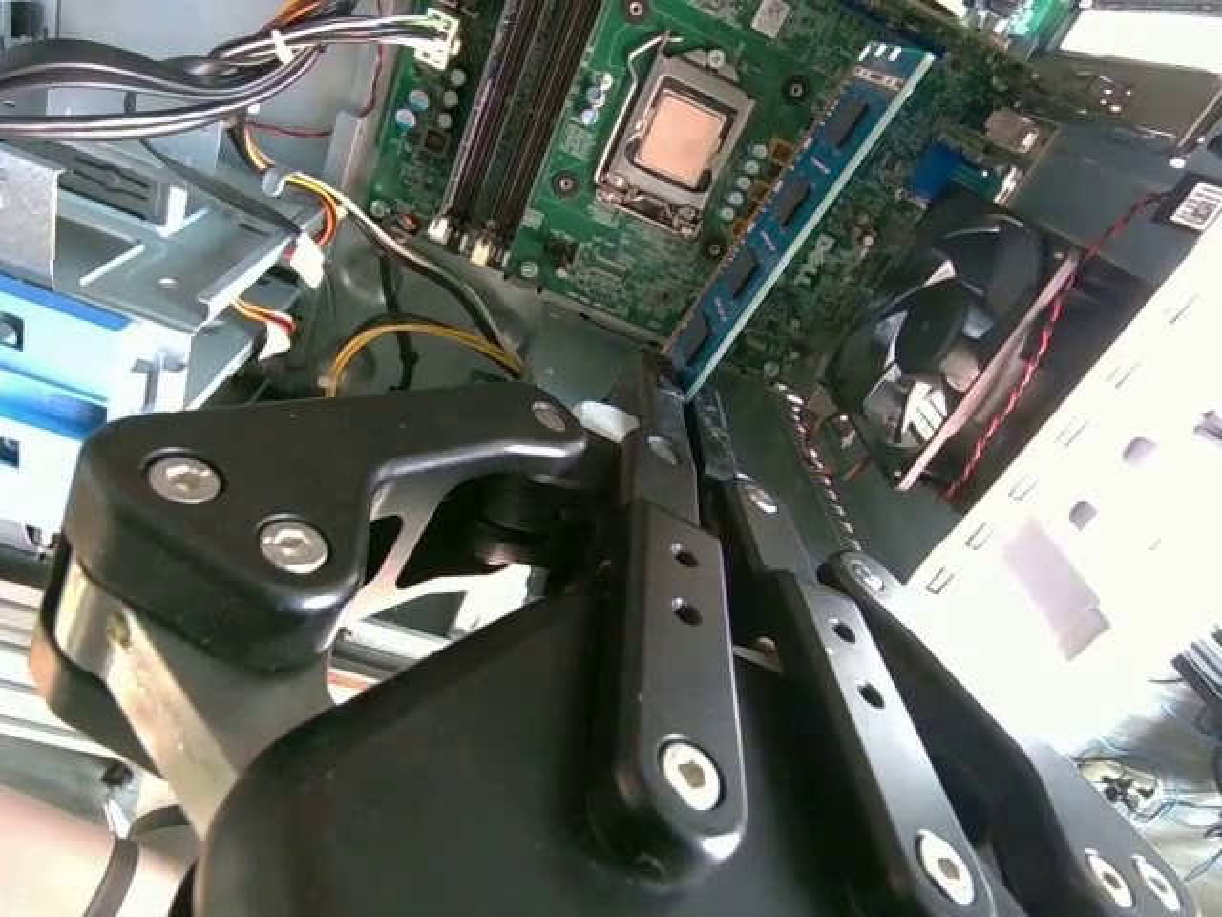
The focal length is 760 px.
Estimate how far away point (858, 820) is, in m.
0.069
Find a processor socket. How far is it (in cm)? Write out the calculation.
Position in the image: (673, 148)
Edges: (640, 217), (707, 65)
Size in the image = √((707 - 640)² + (217 - 65)²) = 166 px
Real size ≈ 6.7 cm
Distance = focal length · real size / size in the image = 760 · 6.7 / 166 = 30.7 cm
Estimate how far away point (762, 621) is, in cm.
10.1
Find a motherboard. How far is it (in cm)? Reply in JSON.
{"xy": [596, 151], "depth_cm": 32.9}
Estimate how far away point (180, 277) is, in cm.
23.6
